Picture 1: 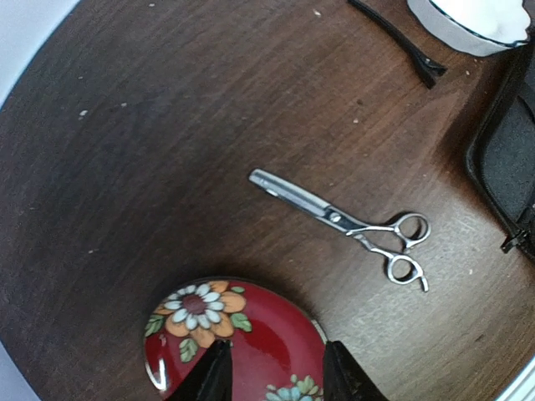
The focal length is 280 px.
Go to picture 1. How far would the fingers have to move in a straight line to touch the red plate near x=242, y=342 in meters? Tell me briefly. 0.128 m.
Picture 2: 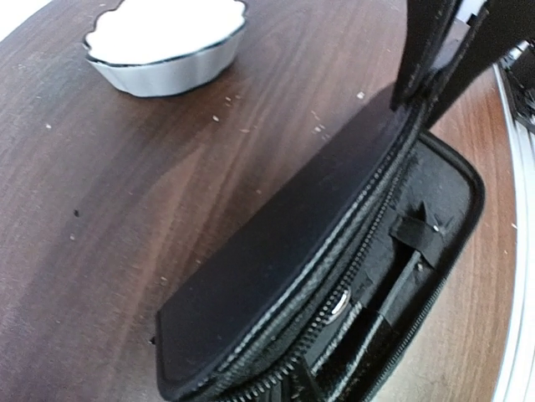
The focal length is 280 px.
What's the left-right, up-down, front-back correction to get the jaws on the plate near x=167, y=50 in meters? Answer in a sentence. I'd say 0.074 m to the left, 0.118 m up and 0.124 m forward.
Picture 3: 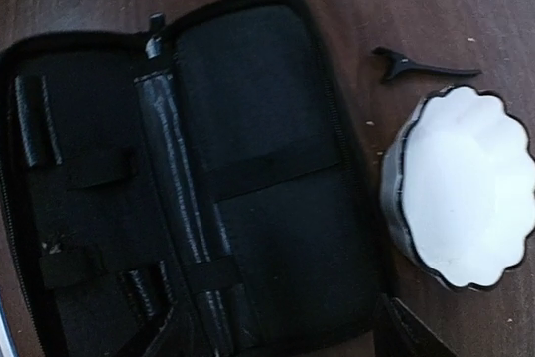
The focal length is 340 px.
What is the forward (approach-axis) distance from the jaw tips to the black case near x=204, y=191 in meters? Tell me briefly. Around 0.098 m to go.
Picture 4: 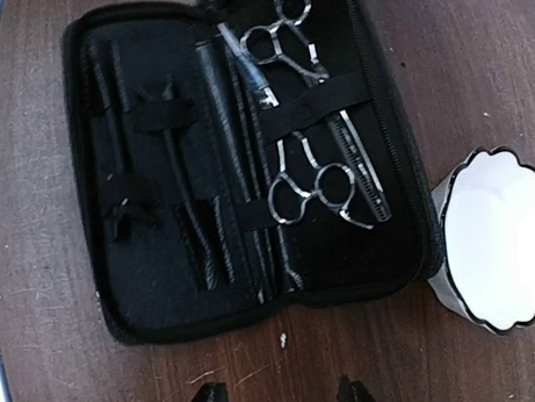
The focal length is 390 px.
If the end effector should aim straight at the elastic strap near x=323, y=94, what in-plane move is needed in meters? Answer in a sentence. Move 0.023 m to the right and 0.050 m up.
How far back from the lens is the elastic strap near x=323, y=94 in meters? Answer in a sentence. The depth is 0.208 m.
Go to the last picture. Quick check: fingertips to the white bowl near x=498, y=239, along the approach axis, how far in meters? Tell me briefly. 0.155 m or so.
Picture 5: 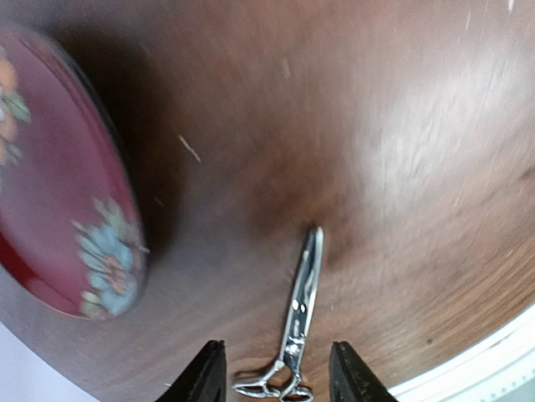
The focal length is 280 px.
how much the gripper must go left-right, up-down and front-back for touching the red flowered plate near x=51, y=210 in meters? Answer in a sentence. Move the gripper 0.112 m to the left, 0.041 m up and 0.036 m forward.
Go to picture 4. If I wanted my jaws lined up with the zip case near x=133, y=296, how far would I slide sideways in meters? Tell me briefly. Estimate: 0.086 m to the left.
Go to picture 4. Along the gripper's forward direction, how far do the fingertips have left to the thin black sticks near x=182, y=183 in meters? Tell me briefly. Approximately 0.152 m.
